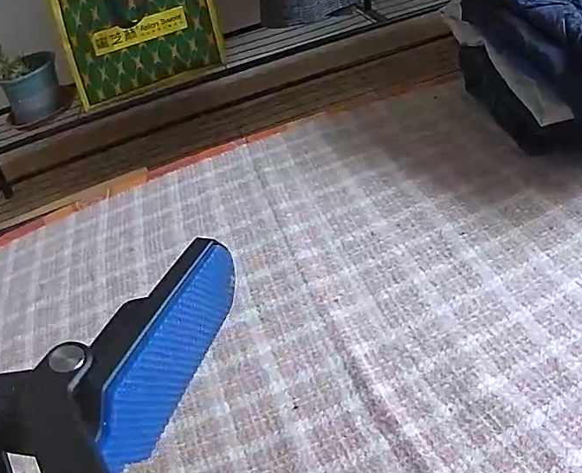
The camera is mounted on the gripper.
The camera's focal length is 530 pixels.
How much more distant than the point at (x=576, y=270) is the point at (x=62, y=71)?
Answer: about 78.8cm
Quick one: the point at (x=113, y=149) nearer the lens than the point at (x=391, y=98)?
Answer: nope
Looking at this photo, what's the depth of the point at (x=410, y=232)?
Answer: about 50.0cm
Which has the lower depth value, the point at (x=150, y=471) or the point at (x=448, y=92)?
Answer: the point at (x=150, y=471)
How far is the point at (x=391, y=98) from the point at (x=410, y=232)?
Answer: about 27.7cm
